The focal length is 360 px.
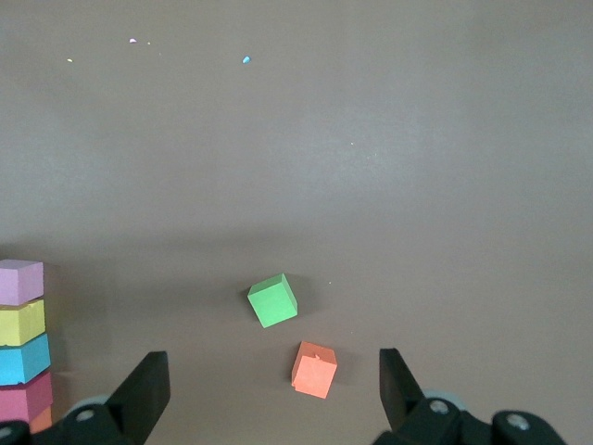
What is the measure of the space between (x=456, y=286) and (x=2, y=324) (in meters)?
0.753

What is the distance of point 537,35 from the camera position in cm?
58.7

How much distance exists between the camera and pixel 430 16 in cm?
58.4

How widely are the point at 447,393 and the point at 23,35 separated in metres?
0.953

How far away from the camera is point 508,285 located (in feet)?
2.070

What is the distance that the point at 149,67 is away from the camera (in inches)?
23.16

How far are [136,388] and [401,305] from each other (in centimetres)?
57.2

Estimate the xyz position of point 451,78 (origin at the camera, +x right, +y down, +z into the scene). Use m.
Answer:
(0.255, -0.243, 0.594)

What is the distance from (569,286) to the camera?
63.2cm

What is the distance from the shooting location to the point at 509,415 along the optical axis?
0.098 m

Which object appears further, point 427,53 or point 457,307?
point 457,307

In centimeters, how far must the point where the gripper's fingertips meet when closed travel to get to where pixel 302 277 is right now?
46.4

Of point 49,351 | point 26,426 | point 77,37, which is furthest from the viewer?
point 49,351

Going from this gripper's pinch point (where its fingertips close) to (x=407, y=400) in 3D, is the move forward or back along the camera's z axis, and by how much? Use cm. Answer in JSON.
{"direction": "back", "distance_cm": 5.0}

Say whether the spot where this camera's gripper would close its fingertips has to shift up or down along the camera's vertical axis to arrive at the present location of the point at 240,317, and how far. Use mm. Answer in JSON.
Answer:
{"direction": "down", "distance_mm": 105}

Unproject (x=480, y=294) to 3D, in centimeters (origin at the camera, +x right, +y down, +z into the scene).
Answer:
(32.2, 12.5, 63.2)

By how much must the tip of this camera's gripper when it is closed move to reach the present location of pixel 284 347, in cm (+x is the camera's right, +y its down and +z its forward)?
(-1.4, 16.0, 47.5)

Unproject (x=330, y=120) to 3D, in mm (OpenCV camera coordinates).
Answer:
(53, -172, 600)

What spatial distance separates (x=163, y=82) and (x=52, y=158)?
0.229 m

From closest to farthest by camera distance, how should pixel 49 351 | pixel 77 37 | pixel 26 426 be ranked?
pixel 26 426, pixel 77 37, pixel 49 351

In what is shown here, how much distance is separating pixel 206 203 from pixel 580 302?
684mm

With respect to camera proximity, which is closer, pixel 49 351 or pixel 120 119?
pixel 120 119

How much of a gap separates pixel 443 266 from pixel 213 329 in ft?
1.376

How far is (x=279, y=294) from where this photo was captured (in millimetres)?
568

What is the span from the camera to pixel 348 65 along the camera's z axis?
0.591 metres

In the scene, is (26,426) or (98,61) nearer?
(26,426)

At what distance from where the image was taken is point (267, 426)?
0.654 m
